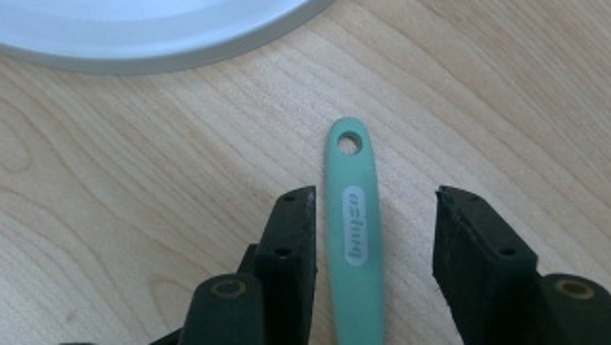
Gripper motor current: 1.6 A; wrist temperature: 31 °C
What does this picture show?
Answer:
A green handle with a hole in its end lies on a wood-grain surface between two black gripper fingers, with part of a pale blue rounded object at the top left.
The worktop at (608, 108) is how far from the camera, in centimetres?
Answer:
~14.0 centimeters
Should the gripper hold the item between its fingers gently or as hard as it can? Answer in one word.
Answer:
Gently
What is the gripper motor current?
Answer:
1.6 A
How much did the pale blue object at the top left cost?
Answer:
Can't tell from the photo.
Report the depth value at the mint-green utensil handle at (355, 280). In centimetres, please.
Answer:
~12.8 centimeters
